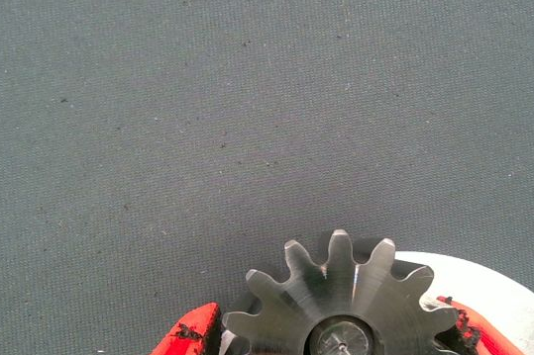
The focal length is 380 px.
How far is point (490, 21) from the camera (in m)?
0.126
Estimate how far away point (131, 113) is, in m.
0.118
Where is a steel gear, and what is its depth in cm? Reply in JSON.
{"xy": [341, 343], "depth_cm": 7.7}
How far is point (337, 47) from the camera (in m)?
0.124
